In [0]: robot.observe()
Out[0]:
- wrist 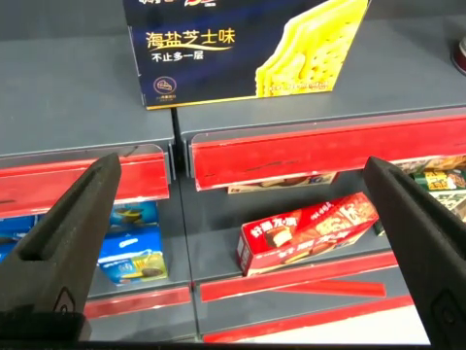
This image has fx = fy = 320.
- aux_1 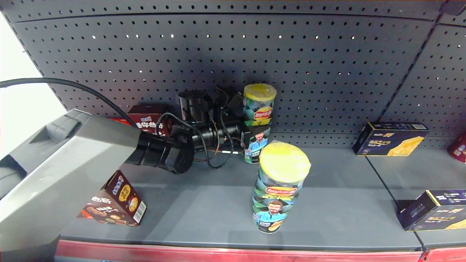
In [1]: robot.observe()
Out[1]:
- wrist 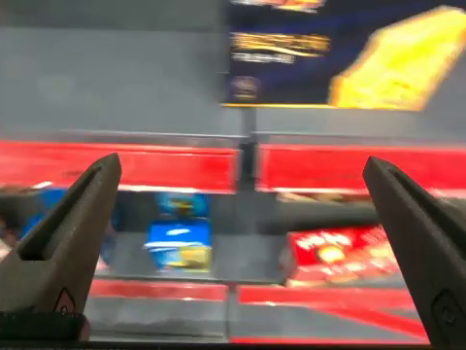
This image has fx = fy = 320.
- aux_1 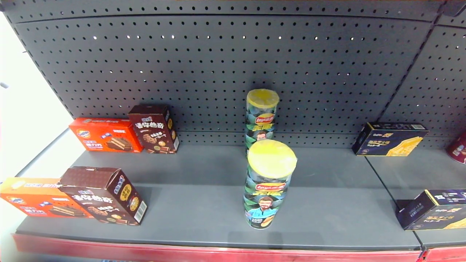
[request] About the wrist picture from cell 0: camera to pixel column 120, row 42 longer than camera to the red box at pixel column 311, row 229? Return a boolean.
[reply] false
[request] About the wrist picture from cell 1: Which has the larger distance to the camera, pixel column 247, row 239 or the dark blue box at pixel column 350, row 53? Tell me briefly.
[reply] That would be pixel column 247, row 239.
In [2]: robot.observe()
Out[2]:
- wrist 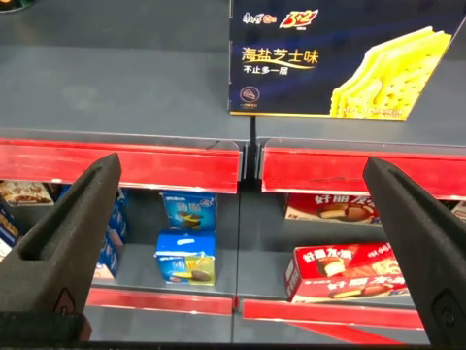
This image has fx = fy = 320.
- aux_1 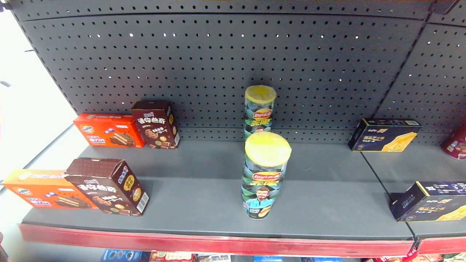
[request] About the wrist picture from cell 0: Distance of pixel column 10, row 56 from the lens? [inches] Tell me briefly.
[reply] About 10.3 in from the camera.
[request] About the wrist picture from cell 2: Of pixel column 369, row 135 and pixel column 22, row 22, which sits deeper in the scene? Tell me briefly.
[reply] That's pixel column 22, row 22.
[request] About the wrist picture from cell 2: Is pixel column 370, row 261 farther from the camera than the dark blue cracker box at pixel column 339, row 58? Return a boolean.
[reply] true
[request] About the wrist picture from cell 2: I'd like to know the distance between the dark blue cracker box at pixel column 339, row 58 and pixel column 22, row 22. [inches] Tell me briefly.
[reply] Straight line: 15.2 in.
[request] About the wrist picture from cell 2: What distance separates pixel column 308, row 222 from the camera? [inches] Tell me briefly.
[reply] About 25.7 in.
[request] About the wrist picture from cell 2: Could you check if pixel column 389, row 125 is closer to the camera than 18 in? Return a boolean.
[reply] true
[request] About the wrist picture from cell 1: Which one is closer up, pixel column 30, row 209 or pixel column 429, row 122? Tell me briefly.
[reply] Pixel column 429, row 122 is closest.
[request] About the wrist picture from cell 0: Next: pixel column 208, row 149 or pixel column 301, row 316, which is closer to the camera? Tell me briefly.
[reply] Pixel column 208, row 149.
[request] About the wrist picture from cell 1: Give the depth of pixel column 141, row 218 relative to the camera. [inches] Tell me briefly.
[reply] About 23.8 in from the camera.
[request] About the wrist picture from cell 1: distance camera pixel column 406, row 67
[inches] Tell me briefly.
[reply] 8.5 in from the camera.
